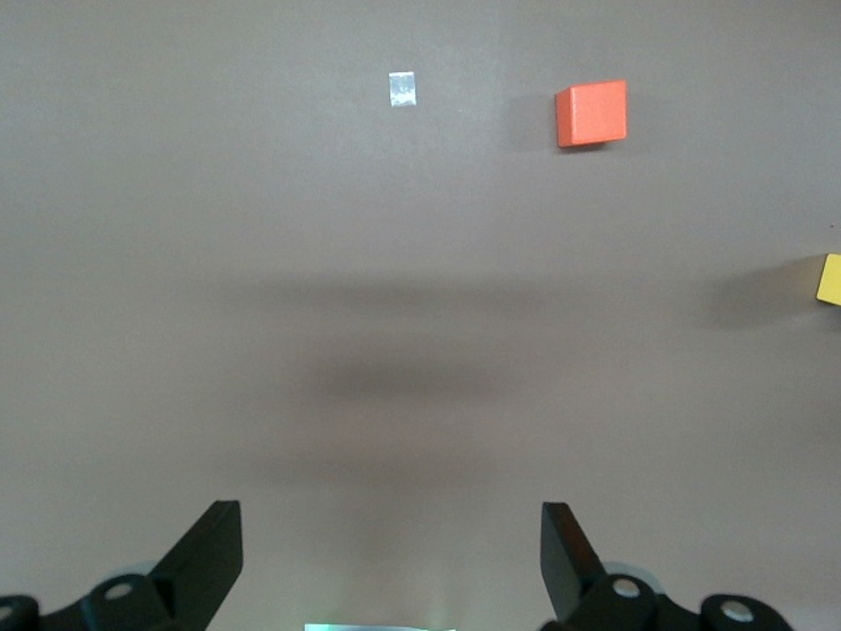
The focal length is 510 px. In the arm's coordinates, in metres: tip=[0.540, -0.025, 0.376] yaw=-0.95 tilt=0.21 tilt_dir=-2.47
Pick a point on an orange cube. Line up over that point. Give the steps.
Orange cube: pixel (591, 111)
Going straight down, the gripper lands at: (410, 274)
Gap right in the picture ~ 0.165 m
Gap up in the picture ~ 0.152 m
Picture right, in the arm's axes = (cos(yaw), sin(yaw)) = (cos(-0.95), sin(-0.95)) = (0.582, -0.813)
Picture up, in the arm's axes = (-sin(yaw), cos(yaw)) = (0.813, 0.582)
Move = gap right * picture right + gap up * picture up = 0.165 * (0.582, -0.813) + 0.152 * (0.813, 0.582) = (0.220, -0.046) m
Goal = tip + move = (0.540, -0.025) + (0.220, -0.046) = (0.760, -0.071) m
Length of the move = sqrt(0.220**2 + (-0.046)**2) = 0.225 m
Already lined up (within 0.02 m)? 0.225 >= 0.02, so no
